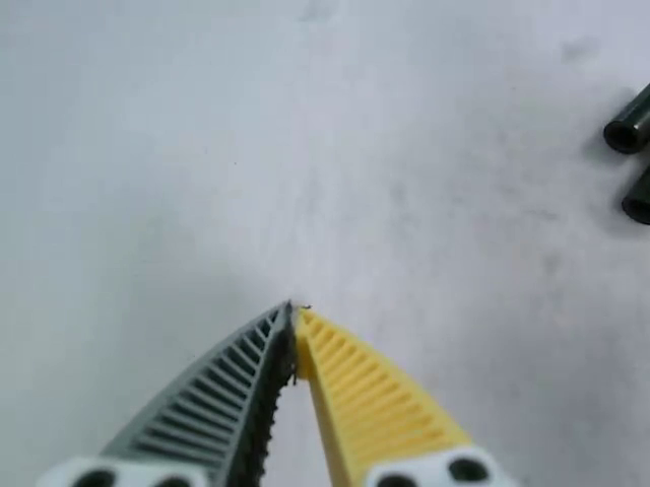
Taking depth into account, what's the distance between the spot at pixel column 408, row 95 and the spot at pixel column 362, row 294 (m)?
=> About 0.098 meters, straight-line.
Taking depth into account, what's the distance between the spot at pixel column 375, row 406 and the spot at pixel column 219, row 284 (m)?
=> About 0.115 meters, straight-line.
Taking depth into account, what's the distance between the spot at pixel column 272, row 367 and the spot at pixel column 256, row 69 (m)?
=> About 0.171 meters, straight-line.
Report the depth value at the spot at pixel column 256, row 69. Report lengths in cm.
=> 23.3 centimeters from the camera.
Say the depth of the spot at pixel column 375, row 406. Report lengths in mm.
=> Looks like 93 millimeters.
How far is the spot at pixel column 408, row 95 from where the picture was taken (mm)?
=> It's 215 millimeters away.
